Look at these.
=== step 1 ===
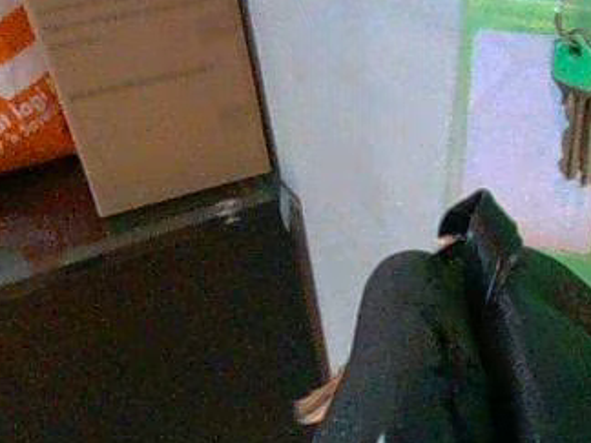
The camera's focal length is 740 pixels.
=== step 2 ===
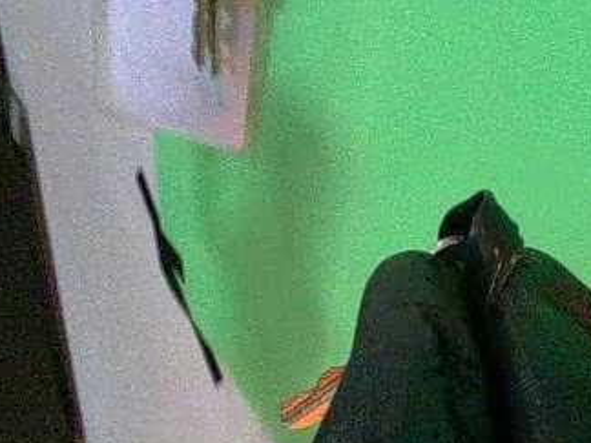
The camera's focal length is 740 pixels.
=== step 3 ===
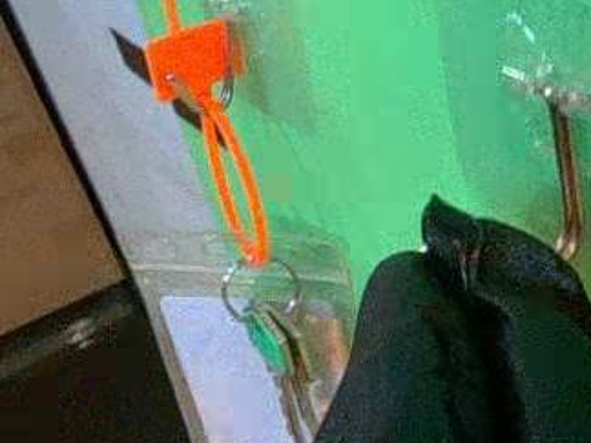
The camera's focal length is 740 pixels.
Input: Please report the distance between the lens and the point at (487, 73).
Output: approximately 10.6 centimetres
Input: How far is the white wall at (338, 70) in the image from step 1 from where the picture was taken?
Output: approximately 48.3 centimetres
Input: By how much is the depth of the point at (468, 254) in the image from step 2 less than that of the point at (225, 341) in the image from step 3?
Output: 12.2 centimetres
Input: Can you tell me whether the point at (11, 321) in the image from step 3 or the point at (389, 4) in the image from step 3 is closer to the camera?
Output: the point at (389, 4) in the image from step 3
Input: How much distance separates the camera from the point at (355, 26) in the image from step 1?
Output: approximately 43.6 centimetres
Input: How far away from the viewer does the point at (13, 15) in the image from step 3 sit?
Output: approximately 56.0 centimetres
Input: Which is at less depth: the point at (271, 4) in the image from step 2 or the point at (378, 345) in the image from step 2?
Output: the point at (378, 345) in the image from step 2
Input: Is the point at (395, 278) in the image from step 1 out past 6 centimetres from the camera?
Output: yes
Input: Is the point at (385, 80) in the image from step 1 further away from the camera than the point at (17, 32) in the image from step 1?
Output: no
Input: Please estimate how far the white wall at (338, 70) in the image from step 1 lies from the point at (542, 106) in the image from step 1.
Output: approximately 26.2 centimetres
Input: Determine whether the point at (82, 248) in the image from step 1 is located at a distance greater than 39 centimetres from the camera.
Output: yes
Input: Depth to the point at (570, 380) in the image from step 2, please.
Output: approximately 6.5 centimetres
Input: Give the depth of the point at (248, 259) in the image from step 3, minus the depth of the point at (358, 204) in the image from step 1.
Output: -32.6 centimetres
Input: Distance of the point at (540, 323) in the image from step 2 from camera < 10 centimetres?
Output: yes
